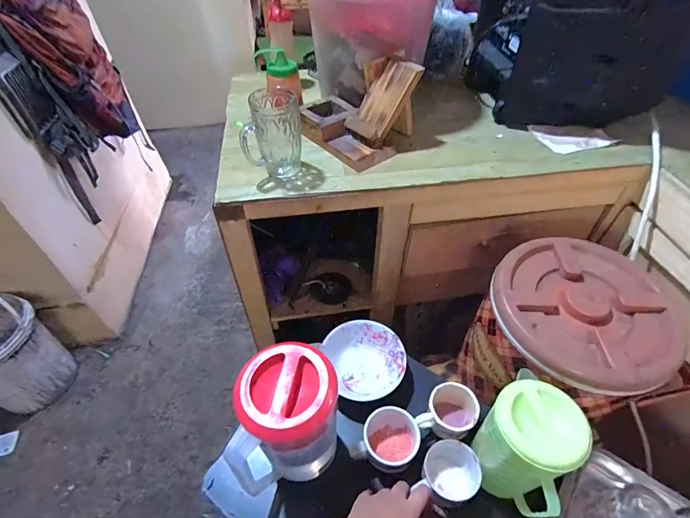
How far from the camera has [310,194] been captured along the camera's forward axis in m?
0.623

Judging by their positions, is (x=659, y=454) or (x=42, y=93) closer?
(x=659, y=454)

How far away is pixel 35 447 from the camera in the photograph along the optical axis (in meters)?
1.402

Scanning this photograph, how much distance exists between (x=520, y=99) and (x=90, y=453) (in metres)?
1.702

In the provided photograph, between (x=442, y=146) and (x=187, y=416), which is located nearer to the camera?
(x=442, y=146)

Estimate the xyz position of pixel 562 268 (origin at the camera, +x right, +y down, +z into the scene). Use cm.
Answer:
(37.3, 1.7, 64.3)

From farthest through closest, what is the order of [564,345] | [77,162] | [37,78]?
[77,162] → [37,78] → [564,345]

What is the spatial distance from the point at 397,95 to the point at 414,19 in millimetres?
161

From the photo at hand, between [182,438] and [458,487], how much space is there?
112.0 cm

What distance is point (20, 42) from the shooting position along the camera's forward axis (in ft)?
3.806

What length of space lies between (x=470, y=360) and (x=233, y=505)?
480 millimetres

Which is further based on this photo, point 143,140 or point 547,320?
point 143,140

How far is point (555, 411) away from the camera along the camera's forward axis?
0.473m

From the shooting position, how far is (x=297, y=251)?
2.712 ft

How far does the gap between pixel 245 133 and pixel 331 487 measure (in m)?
0.581

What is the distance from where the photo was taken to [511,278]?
2.048ft

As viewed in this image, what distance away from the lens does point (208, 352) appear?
5.057ft

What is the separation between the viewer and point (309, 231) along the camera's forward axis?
0.824 meters

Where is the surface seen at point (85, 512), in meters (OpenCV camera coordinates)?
(-0.836, 0.818, 1.211)

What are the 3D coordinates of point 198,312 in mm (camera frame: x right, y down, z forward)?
(-660, 242, 1691)

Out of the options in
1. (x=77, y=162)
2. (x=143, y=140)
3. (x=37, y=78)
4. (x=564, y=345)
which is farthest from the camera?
(x=143, y=140)

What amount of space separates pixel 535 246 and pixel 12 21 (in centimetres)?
158.9

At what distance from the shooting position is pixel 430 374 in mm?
730
